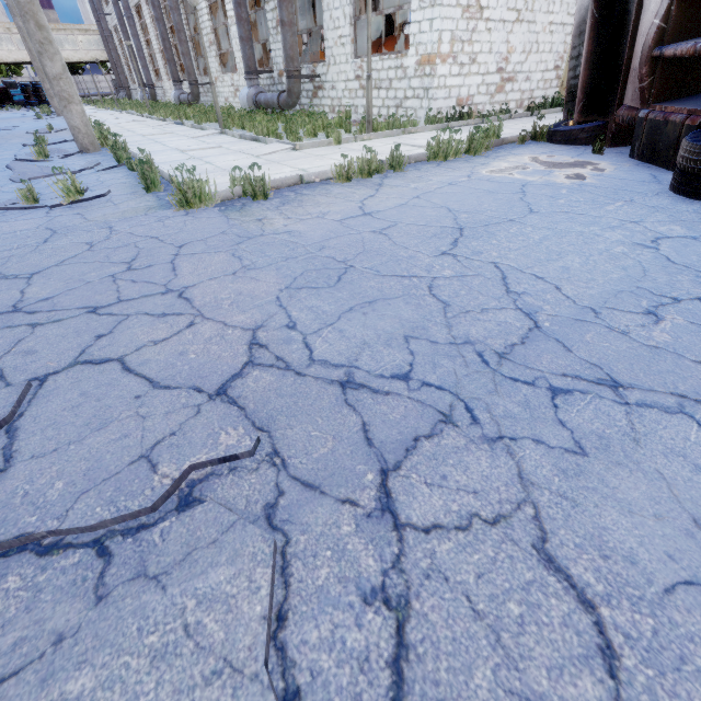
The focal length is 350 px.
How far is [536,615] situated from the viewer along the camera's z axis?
1.00 meters

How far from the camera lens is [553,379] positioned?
5.78 ft

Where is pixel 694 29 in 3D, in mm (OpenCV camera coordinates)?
(4780, -4461, 4863)

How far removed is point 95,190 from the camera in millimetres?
5613

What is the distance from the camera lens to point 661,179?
477cm

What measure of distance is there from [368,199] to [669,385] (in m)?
3.76

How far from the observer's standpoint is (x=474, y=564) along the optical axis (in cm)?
111

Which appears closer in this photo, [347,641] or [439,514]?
[347,641]

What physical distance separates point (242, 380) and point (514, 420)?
52.8 inches

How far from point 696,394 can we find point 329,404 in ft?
5.66

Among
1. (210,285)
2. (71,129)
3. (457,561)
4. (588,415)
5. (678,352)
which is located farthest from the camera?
(71,129)

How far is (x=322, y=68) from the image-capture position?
525 inches

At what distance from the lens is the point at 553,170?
544 centimetres

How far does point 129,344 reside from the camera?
7.07ft

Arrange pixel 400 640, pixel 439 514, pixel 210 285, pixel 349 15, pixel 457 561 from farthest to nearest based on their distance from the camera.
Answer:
pixel 349 15 > pixel 210 285 > pixel 439 514 > pixel 457 561 > pixel 400 640

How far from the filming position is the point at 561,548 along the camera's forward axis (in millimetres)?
1141

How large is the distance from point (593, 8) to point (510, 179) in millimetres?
4238

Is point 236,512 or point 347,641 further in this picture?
point 236,512

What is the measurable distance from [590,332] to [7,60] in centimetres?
6618

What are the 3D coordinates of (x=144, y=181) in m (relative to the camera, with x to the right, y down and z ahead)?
(-3.05, -2.50, 5.18)

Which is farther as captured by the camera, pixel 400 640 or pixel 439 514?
pixel 439 514

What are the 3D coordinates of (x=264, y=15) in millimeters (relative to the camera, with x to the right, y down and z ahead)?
(-11208, -43617, 45688)

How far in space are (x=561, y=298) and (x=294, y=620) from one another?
2.39m
